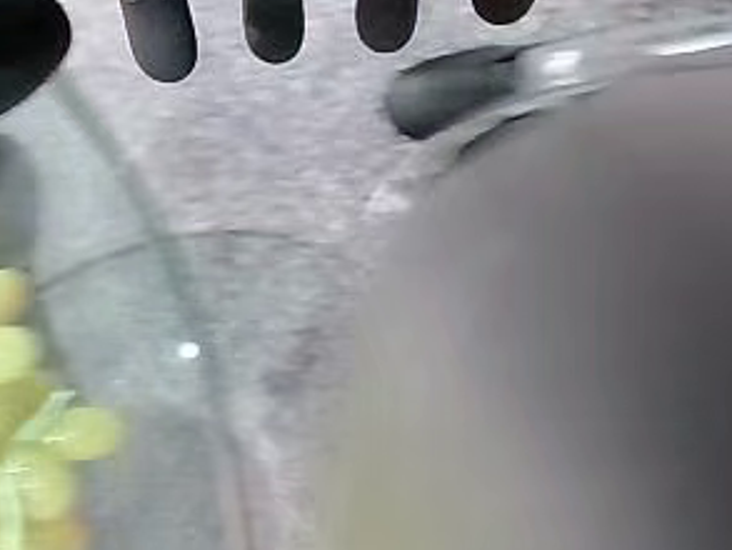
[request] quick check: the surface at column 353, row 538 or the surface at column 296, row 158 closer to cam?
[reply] the surface at column 353, row 538
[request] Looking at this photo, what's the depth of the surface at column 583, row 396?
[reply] 6.1 in
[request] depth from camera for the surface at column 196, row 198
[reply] 26.0 in
